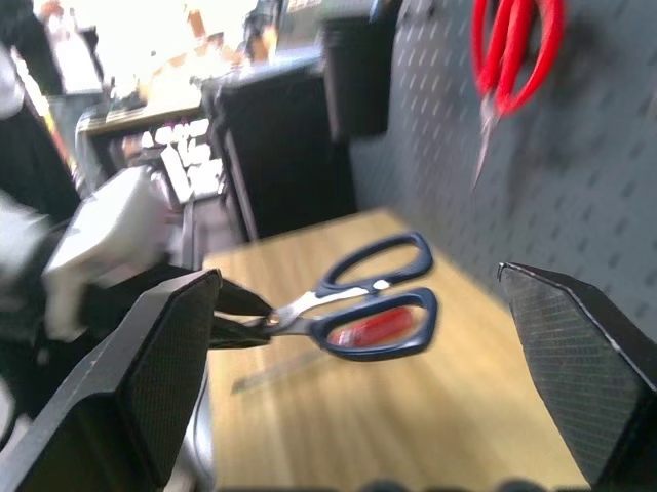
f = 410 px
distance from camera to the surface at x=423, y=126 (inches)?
17.1 in
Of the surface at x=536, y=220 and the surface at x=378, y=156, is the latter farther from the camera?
Yes
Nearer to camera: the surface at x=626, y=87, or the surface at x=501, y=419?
The surface at x=626, y=87
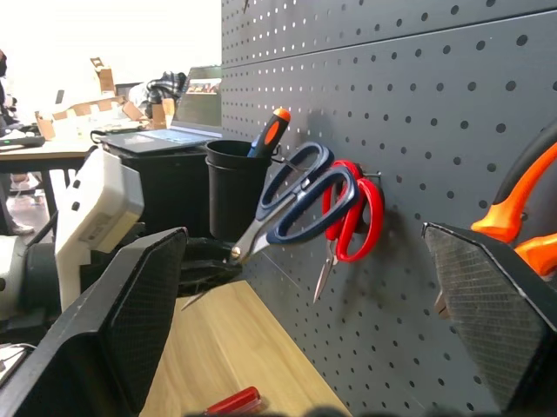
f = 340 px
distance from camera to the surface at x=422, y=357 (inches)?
10.6 in
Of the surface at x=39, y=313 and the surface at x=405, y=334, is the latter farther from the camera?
Yes
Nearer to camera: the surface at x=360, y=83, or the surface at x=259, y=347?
The surface at x=360, y=83
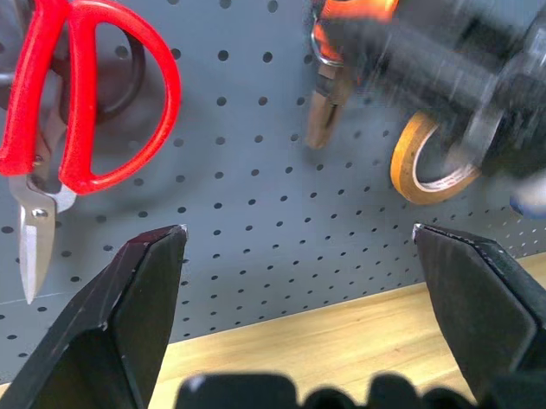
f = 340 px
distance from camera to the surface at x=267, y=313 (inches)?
13.0 in
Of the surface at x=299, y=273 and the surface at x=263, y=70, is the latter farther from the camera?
No
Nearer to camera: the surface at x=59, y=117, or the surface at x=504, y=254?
The surface at x=504, y=254
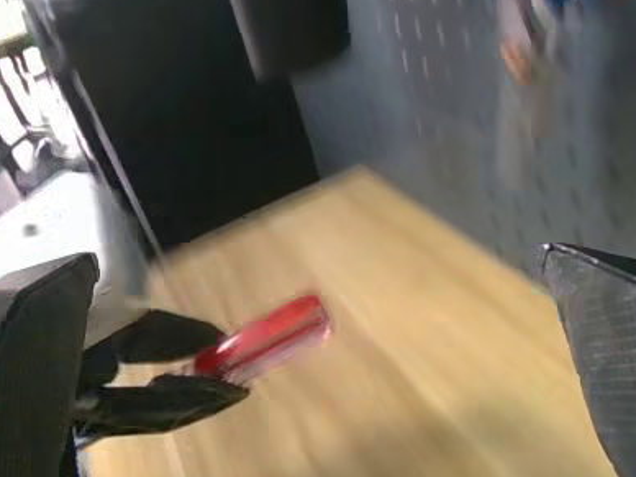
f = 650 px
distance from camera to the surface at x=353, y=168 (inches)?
24.5 in
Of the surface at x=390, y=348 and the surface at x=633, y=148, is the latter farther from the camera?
No
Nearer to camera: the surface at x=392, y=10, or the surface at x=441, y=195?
The surface at x=392, y=10
